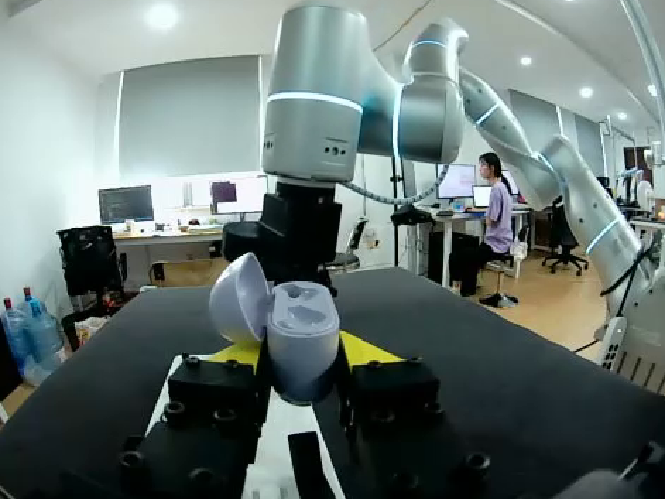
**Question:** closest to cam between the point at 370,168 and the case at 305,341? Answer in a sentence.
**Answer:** Of the point at 370,168 and the case at 305,341, the camera is closer to the case at 305,341.

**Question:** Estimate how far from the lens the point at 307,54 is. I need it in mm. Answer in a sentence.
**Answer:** The depth of the point at 307,54 is 221 mm.

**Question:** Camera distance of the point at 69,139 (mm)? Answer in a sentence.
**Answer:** The estimated depth of the point at 69,139 from the camera is 1790 mm.

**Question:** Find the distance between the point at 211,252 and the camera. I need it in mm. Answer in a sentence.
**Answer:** Looking through the camera, the point at 211,252 is about 2418 mm away.

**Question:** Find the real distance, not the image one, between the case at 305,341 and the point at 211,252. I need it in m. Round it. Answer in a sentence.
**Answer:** Taking depth into account, the case at 305,341 and the point at 211,252 are 2.54 m apart.

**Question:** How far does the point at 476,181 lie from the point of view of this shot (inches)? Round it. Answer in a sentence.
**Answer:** The estimated depth of the point at 476,181 from the camera is 110 in.

